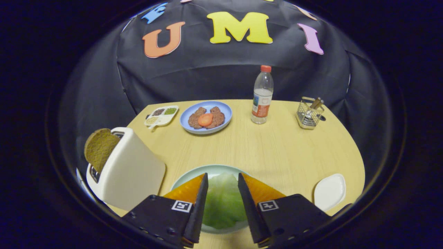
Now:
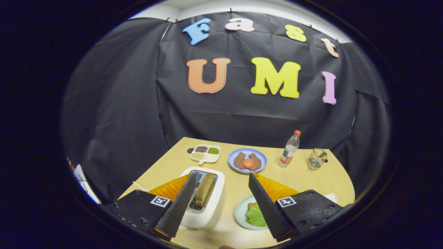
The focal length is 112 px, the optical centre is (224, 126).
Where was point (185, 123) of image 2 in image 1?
[149, 91]
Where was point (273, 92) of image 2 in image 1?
[238, 39]
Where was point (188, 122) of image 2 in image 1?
[150, 89]
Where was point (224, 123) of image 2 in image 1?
[186, 81]
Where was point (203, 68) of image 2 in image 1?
[157, 36]
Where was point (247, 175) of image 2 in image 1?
[205, 138]
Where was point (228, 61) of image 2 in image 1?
[182, 23]
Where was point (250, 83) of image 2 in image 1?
[209, 35]
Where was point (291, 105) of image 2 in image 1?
[264, 51]
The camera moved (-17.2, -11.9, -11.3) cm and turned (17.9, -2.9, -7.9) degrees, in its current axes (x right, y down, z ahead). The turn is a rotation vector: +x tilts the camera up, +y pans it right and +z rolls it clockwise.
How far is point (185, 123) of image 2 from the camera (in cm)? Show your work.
Same point in image 1: (149, 91)
Lens distortion: too large to triangulate
Estimated depth: about 83.1 cm
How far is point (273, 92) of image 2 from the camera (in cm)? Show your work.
Same point in image 1: (238, 39)
Lens distortion: too large to triangulate
Estimated depth: about 68.4 cm
